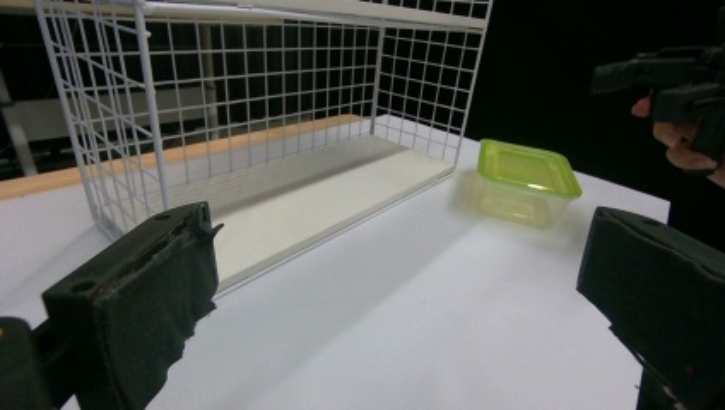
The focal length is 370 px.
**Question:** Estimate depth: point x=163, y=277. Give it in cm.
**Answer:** 6.9 cm

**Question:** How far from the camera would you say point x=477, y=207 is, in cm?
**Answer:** 44.1 cm

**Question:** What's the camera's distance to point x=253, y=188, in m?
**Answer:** 0.391 m

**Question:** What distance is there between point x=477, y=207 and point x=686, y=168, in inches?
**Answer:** 7.9 in

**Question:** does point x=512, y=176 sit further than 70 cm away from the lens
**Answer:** no

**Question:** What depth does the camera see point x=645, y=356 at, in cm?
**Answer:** 7.3 cm

